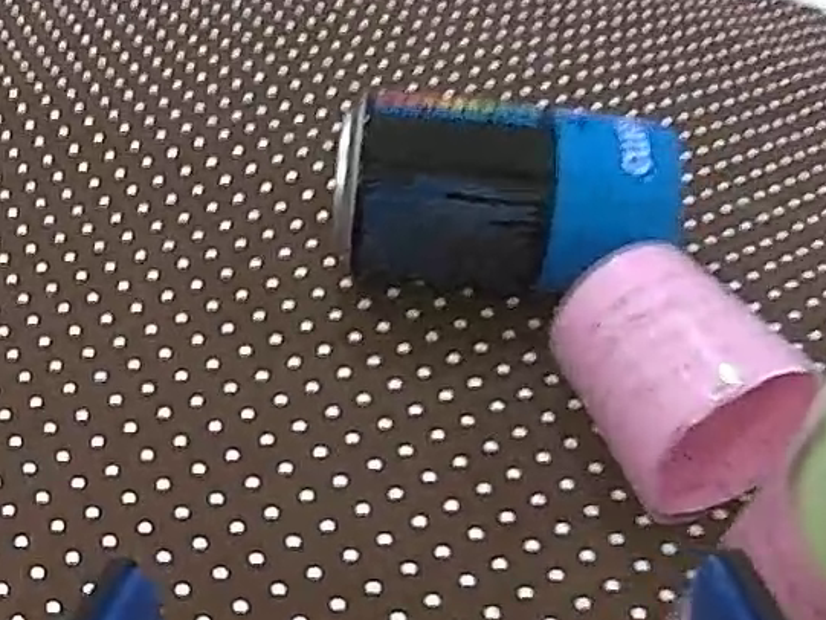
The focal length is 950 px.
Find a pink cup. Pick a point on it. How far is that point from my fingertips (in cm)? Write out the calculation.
Where the fingertips would meet: at (419, 577), depth ≈ 13.1 cm
Pink cup: at (696, 393), depth ≈ 25.5 cm
Ahead = object depth - fingertip depth = 25.5 - 13.1 = 12.4 cm
Right of the fingertips ≈ 7.7 cm
Down from the fingertips ≈ -1.8 cm
Straight-line distance = sqrt(ahead^2 + right^2 + down^2) = sqrt(12.4^2 + 7.7^2 + (-1.8)^2) = 14.7 cm
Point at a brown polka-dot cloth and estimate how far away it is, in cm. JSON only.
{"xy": [43, 318], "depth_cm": 31.2}
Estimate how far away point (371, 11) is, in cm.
47.0
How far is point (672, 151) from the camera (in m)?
0.31
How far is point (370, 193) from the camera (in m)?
0.30
